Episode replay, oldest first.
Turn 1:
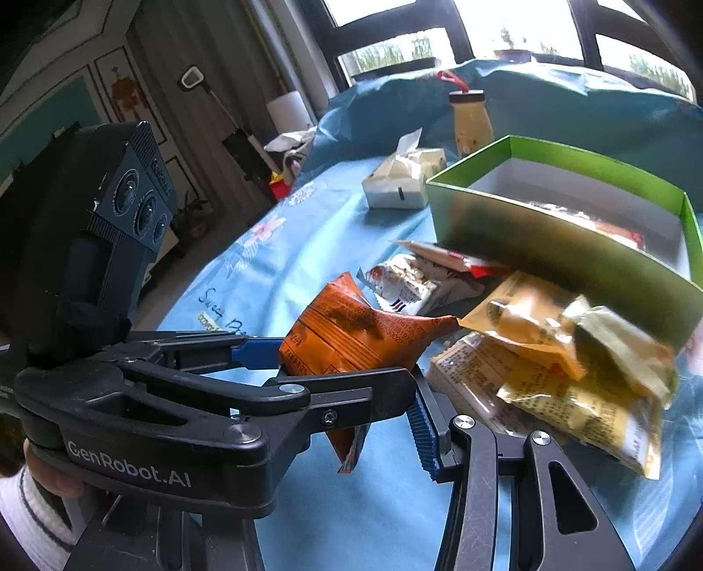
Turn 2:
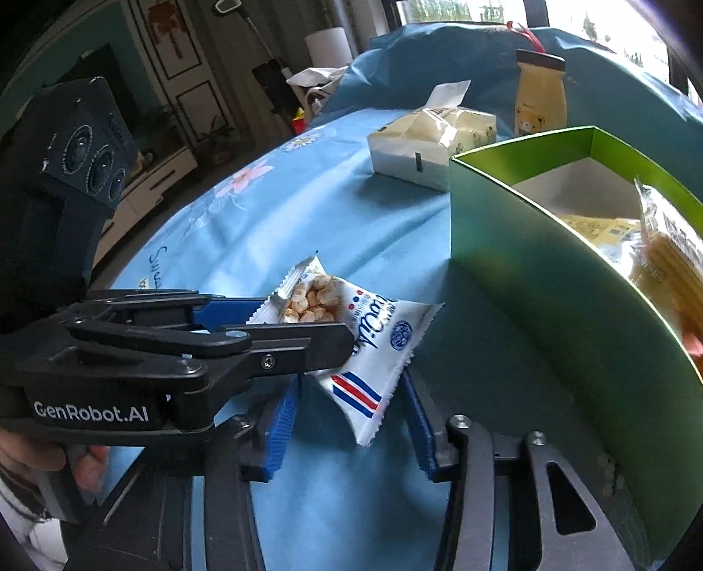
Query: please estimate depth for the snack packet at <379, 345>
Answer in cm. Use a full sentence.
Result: The estimated depth of the snack packet at <379, 345> from the camera is 11.0cm.
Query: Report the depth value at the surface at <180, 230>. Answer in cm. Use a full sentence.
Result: Looking through the camera, the surface at <180, 230> is about 28.8cm away.
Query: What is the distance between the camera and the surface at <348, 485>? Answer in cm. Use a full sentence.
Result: The surface at <348, 485> has a depth from the camera of 9.9cm.
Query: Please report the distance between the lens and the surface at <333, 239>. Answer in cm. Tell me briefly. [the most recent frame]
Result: The depth of the surface at <333, 239> is 20.2cm.
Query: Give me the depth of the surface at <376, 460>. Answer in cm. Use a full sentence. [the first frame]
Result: The distance between the camera and the surface at <376, 460> comes out to 14.2cm.
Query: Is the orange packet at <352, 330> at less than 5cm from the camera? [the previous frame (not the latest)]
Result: no
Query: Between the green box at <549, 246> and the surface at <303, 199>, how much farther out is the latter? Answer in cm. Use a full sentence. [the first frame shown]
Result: The depth gap between the green box at <549, 246> and the farther surface at <303, 199> is 33.1cm.
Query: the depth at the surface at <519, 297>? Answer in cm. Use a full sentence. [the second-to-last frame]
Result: As far as I can tell, the surface at <519, 297> is 14.7cm from the camera.
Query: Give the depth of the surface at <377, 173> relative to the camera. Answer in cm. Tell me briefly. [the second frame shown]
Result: The surface at <377, 173> is at a depth of 25.6cm.
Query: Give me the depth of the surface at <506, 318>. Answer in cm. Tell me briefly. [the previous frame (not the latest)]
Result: The surface at <506, 318> appears at a camera distance of 13.6cm.
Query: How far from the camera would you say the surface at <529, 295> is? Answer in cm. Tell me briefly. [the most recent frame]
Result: The camera is separated from the surface at <529, 295> by 10.7cm.
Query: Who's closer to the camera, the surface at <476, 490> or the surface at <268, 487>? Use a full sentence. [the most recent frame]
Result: When the surface at <476, 490> and the surface at <268, 487> are compared by distance to the camera, the closer is the surface at <476, 490>.
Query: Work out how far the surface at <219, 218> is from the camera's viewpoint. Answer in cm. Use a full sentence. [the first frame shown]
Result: From where the picture was taken, the surface at <219, 218> is about 212.0cm away.
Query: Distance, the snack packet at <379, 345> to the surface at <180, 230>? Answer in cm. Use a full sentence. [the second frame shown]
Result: As the crow flies, the snack packet at <379, 345> to the surface at <180, 230> is 30.7cm.
